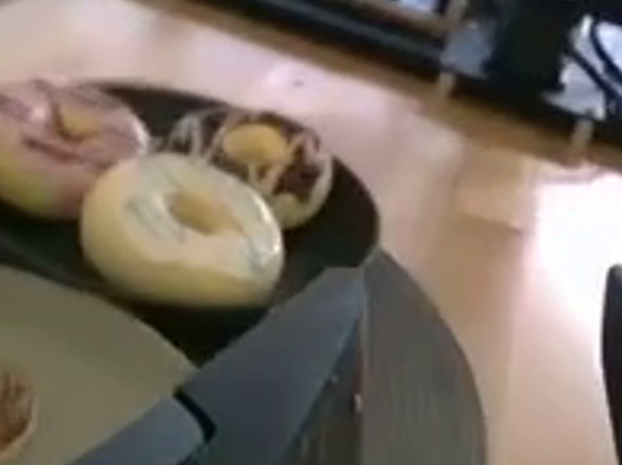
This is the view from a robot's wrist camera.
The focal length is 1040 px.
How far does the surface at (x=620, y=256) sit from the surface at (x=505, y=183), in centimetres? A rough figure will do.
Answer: 9 centimetres.
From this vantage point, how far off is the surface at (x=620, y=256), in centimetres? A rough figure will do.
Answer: 60 centimetres.
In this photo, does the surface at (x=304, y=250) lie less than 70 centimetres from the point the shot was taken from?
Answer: Yep.
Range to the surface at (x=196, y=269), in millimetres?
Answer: 408 millimetres.
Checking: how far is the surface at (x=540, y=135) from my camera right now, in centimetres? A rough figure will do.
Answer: 74 centimetres.
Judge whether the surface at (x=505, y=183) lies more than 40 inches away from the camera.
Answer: Nope.
